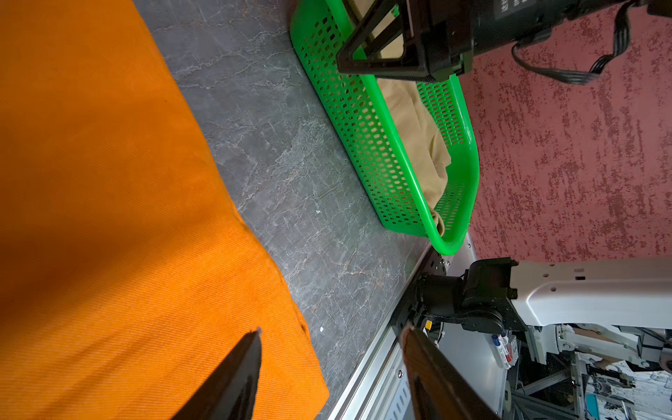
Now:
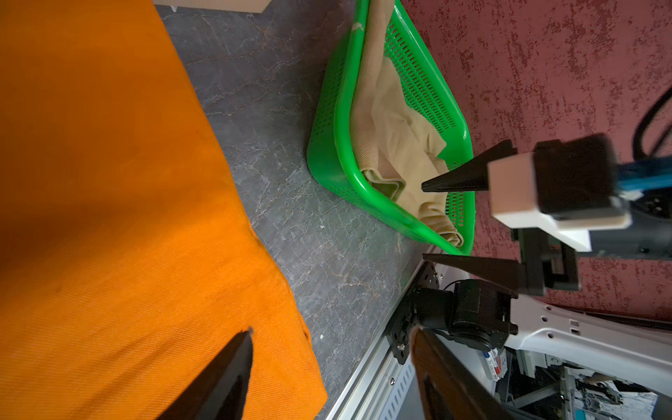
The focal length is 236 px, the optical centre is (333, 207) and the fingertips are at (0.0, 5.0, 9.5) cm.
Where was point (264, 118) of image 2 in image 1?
[248, 93]
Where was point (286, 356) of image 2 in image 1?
[280, 351]
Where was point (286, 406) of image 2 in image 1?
[282, 405]
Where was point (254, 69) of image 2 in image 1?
[234, 38]
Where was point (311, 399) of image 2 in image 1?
[311, 396]
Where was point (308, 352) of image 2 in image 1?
[306, 347]
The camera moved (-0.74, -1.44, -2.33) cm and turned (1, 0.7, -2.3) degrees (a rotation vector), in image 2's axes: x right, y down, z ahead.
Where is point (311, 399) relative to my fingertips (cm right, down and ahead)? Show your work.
Match in image 1: (311, 396)
Lens distortion: small
Corrected for the turn = (311, 396) rotated by (-1, -0.7, 2.3) degrees = (300, 402)
Disparity in x = 300 - 311 = -11 px
Pixels from centre = 300 - 333 = -33 px
Depth = (focal length × move right - pixels from centre × move ahead) / disparity = (236 × (-0.74) - (-33) × (-2.33)) / (-11) = (-174.64 - 76.89) / (-11) = -251.53 / (-11) = 22.9 cm
Right of the camera ≈ -2.2 cm
Down from the camera ≈ 17.5 cm
From the fingertips = (right, down, depth) - fingertips = (-2.2, 17.5, 22.9) - (0.0, 5.0, 9.5) = (-2.2, 12.5, 13.4) cm
Between the fingers? no
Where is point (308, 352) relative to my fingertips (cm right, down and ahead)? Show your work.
Match in image 1: (306, 347)
Lens distortion: small
Corrected for the turn = (306, 347) rotated by (-1, -0.7, 2.3) degrees = (297, 352)
Disparity in x = 297 - 308 = -11 px
Pixels from centre = 297 - 333 = -36 px
Depth = (focal length × move right - pixels from centre × move ahead) / disparity = (236 × (-0.74) - (-36) × (-2.33)) / (-11) = (-174.64 - 83.88) / (-11) = -258.52 / (-11) = 23.5 cm
Right of the camera ≈ -2.5 cm
Down from the camera ≈ 13.6 cm
From the fingertips = (right, down, depth) - fingertips = (-2.5, 13.6, 23.5) - (0.0, 5.0, 9.5) = (-2.5, 8.6, 14.0) cm
Between the fingers? no
